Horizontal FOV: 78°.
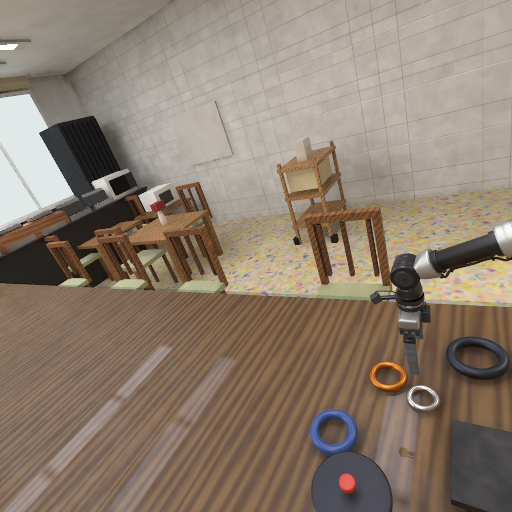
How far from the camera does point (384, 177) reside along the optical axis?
13.591 feet

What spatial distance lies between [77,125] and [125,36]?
157.6 cm

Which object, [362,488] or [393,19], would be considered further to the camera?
[393,19]

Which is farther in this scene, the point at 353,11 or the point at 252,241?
the point at 252,241

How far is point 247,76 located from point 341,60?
127.3 centimetres

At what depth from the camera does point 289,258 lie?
3715 millimetres

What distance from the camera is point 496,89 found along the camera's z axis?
3205mm

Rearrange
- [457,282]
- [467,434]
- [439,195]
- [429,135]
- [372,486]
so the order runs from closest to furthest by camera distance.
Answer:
[372,486], [467,434], [457,282], [429,135], [439,195]

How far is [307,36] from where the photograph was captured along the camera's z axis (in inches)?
146.85

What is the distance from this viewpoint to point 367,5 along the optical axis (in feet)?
10.94

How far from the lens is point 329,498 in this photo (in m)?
0.70

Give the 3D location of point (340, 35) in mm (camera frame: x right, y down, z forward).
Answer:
(955, -2492, 3577)

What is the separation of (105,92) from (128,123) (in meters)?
0.62

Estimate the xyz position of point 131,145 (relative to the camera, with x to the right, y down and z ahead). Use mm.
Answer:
(-2340, -2077, 5949)

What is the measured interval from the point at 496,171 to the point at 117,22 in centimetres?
515.9

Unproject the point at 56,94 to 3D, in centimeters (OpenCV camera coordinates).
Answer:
(-356.7, -288.7, 565.8)

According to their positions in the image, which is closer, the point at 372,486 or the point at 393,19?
the point at 372,486

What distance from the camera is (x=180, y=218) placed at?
425.0 centimetres

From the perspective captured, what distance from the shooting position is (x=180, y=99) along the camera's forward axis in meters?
4.96

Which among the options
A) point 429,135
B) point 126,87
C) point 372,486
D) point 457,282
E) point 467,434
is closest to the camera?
point 372,486

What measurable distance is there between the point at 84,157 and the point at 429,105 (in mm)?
5094

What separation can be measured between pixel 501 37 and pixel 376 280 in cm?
261.8

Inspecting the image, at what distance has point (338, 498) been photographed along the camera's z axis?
70.0 centimetres
